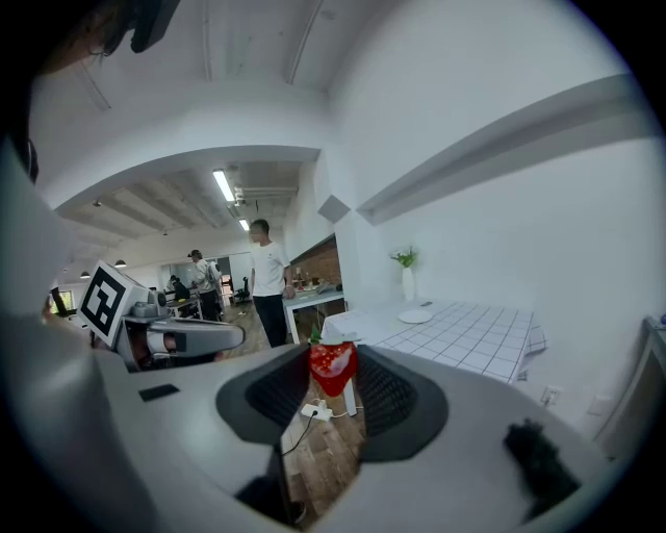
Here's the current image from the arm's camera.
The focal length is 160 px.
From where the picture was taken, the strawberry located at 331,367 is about 4in away.
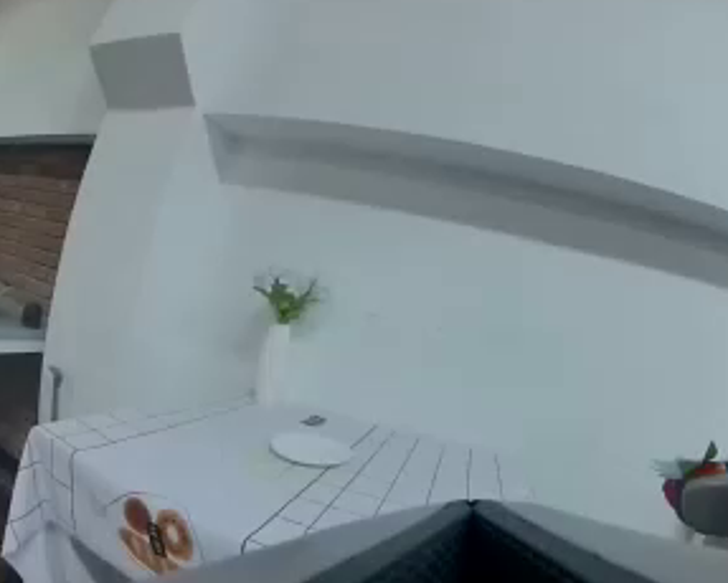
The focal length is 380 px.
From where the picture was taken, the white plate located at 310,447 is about 29in away.
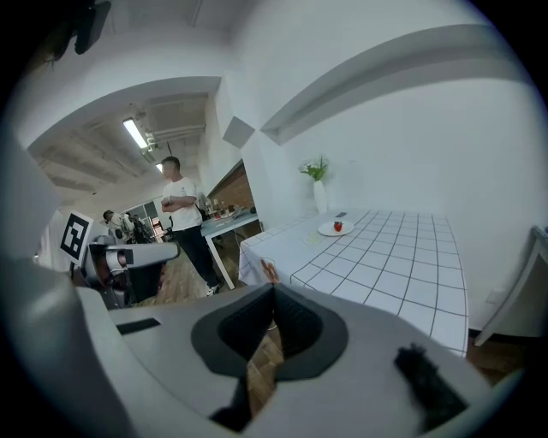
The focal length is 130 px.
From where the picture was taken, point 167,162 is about 48in away.
